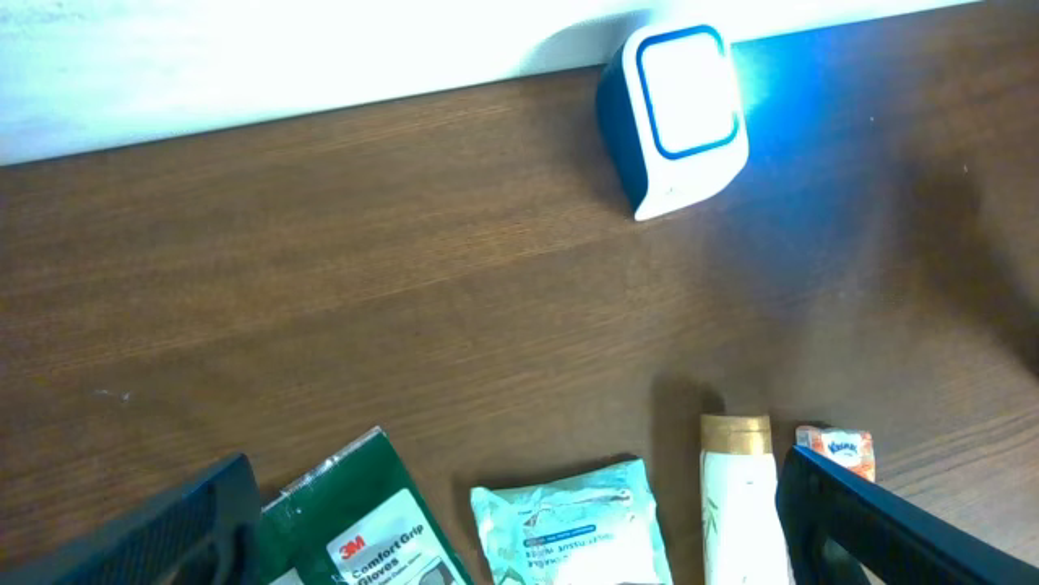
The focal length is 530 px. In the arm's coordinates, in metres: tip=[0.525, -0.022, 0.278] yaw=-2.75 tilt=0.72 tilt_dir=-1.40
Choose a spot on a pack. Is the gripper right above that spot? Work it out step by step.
Pack: pixel (348, 530)
Where the gripper would land: (444, 436)
Error right in the image ≈ -0.059 m
Error up in the image ≈ -0.059 m
Image right, in the arm's axes = (cos(yaw), sin(yaw)) = (cos(-2.75), sin(-2.75)) = (-0.924, -0.382)
Image up, in the arm's axes = (-sin(yaw), cos(yaw)) = (0.382, -0.924)
Move = error right * image right + error up * image up = -0.059 * (-0.924, -0.382) + (-0.059) * (0.382, -0.924) = (0.032, 0.077) m
New position = tip + move = (0.525, -0.022) + (0.032, 0.077) = (0.557, 0.055) m
Distance to move = sqrt(0.032^2 + 0.077^2) = 0.083 m
Lined up (within 0.02 m)? 0.083 >= 0.02, so no
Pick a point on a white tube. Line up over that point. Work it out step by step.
White tube: pixel (744, 545)
Where the gripper would land: (444, 436)
Error right in the image ≈ 0.202 m
Error up in the image ≈ -0.071 m
Image right, in the arm's axes = (cos(yaw), sin(yaw)) = (cos(-2.75), sin(-2.75)) = (-0.924, -0.382)
Image up, in the arm's axes = (-sin(yaw), cos(yaw)) = (0.382, -0.924)
Move = error right * image right + error up * image up = 0.202 * (-0.924, -0.382) + (-0.071) * (0.382, -0.924) = (-0.214, -0.012) m
New position = tip + move = (0.525, -0.022) + (-0.214, -0.012) = (0.311, -0.034) m
Distance to move = sqrt((-0.214)^2 + (-0.012)^2) = 0.214 m
Lined up already (within 0.02 m)? 0.214 >= 0.02, so no
